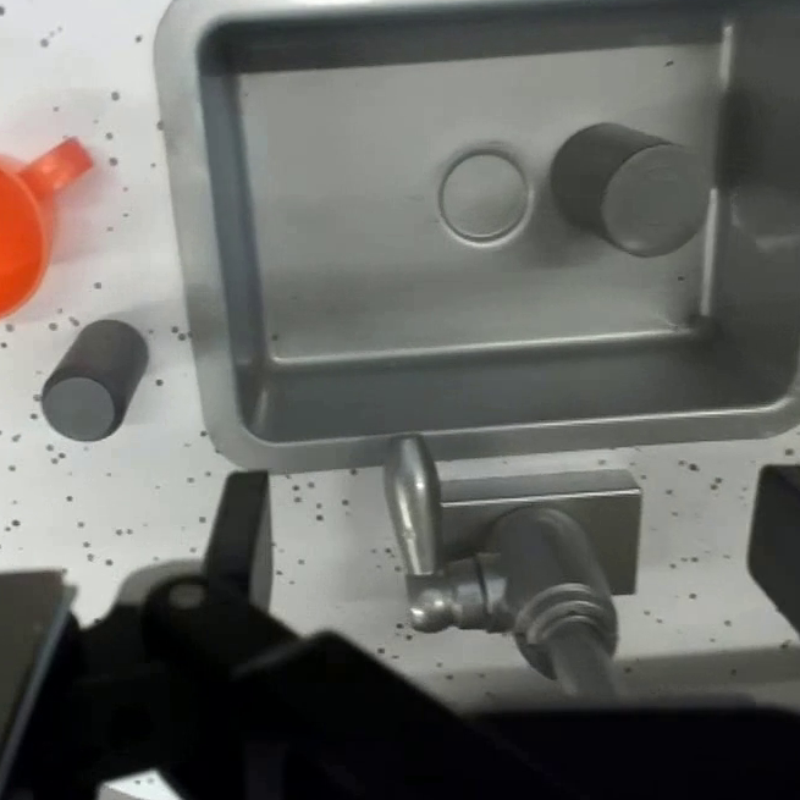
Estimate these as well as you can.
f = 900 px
> Quick check: width of the small dark grey cylinder, in centimeters?
2.5 centimetres.
> Order the small dark grey cylinder and the sink by distance to the camera: which is closest?
The small dark grey cylinder.
> Can you measure the faucet near (549, 558) to the small dark grey cylinder near (93, 382), in centimeters?
17.0 centimetres.
